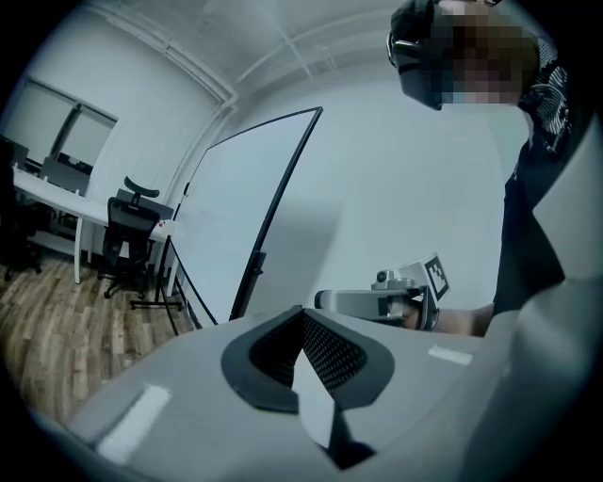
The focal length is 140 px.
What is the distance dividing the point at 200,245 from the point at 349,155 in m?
0.968

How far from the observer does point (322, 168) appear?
835mm

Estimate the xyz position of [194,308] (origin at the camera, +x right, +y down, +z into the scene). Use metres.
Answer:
(-1.194, 0.767, 1.237)

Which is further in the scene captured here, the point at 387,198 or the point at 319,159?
the point at 319,159

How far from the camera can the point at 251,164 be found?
21.57 inches

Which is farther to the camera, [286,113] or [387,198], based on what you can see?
[286,113]

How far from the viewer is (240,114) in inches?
75.02

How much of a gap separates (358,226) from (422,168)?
46.3cm

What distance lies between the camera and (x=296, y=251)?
783mm

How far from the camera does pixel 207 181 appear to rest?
780 millimetres

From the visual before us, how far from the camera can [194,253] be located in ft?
2.054

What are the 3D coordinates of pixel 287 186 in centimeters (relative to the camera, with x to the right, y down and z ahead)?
(-10.7, -35.8, 93.9)

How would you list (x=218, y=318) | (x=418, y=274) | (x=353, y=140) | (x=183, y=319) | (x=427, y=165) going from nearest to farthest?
1. (x=418, y=274)
2. (x=218, y=318)
3. (x=427, y=165)
4. (x=353, y=140)
5. (x=183, y=319)

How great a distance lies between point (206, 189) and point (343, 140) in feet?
3.056

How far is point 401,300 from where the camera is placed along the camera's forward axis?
5.90 inches

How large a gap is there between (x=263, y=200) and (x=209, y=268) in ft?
1.202

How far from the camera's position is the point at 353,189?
70.8 cm

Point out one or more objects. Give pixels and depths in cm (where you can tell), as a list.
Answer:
- wood floor (57, 321)
- whiteboard (240, 217): 48.0 cm
